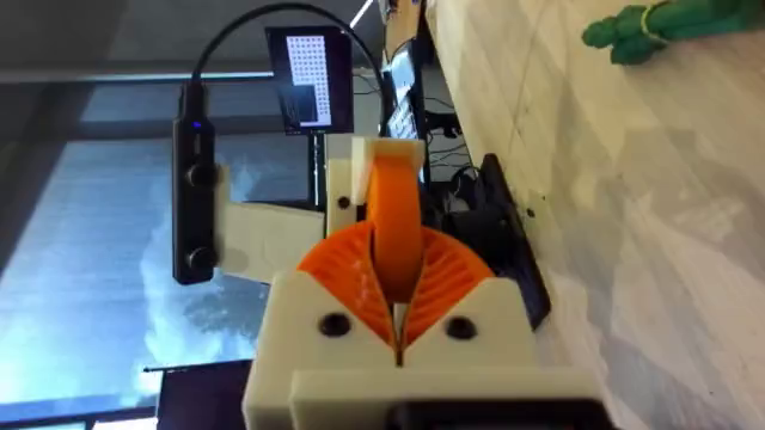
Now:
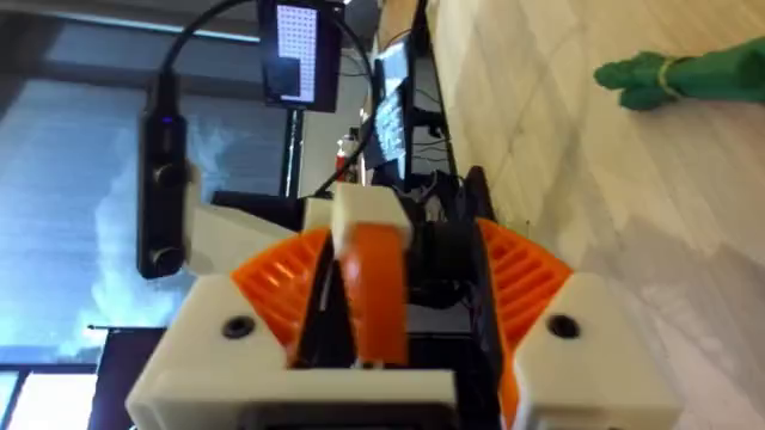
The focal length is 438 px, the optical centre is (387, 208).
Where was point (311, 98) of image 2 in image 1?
[329, 121]
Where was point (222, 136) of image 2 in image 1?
[250, 172]
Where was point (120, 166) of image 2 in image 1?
[157, 213]
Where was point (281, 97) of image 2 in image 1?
[300, 124]
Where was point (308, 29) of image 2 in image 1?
[318, 55]
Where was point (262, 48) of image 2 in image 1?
[277, 80]
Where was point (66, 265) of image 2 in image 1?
[118, 313]
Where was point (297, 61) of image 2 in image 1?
[311, 87]
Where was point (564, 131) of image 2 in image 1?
[566, 102]
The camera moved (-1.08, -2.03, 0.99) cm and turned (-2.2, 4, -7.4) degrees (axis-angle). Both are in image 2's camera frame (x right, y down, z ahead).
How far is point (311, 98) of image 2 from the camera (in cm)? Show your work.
Match in image 1: (329, 121)
Lens distortion: small
Corrected for the turn = (329, 121) rotated by (2.2, -4, 7.4) degrees = (310, 93)
Parallax in y = 93 - 98 = -5 px, too small to triangulate
Depth ≈ 209.7 cm
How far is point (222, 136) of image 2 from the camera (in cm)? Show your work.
Match in image 1: (250, 172)
Lens distortion: small
Corrected for the turn = (250, 172) rotated by (2.2, -4, 7.4) degrees = (222, 134)
Parallax in y = 134 - 136 = -2 px, too small to triangulate
Depth ≈ 276.3 cm
